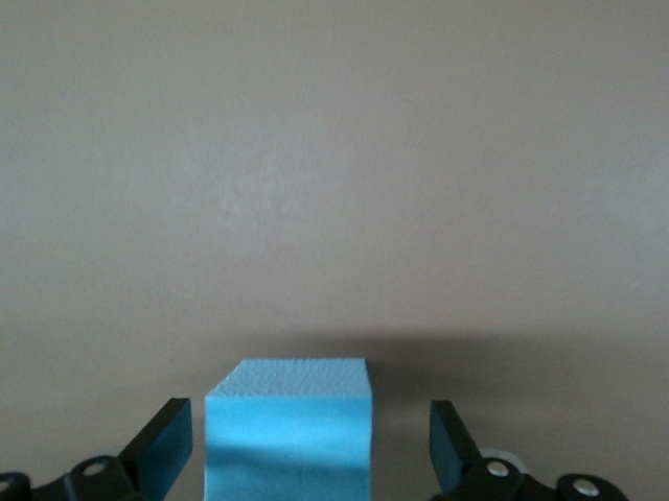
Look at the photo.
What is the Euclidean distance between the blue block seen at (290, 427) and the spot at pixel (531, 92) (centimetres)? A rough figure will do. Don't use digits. Eighteen centimetres.
